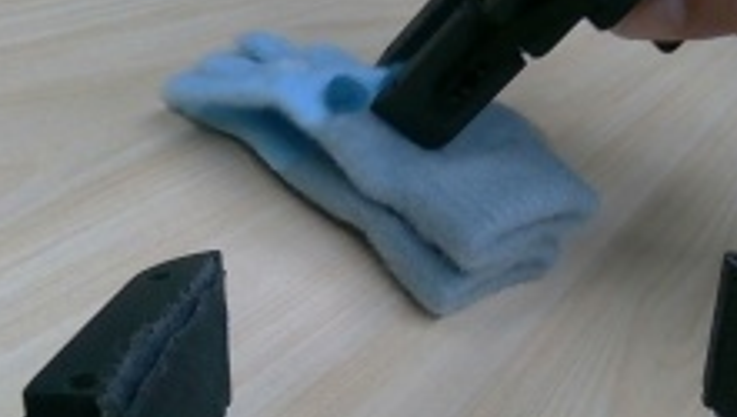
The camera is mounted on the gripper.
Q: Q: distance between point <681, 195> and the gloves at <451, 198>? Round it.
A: 14 cm
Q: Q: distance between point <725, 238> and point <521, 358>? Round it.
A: 13 cm
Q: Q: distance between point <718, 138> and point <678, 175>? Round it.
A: 5 cm
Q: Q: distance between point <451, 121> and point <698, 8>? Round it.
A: 7 cm
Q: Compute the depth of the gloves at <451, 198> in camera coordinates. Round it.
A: 19 cm
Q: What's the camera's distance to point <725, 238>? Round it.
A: 27 cm
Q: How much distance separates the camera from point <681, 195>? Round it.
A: 29 cm
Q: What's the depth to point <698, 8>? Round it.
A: 17 cm
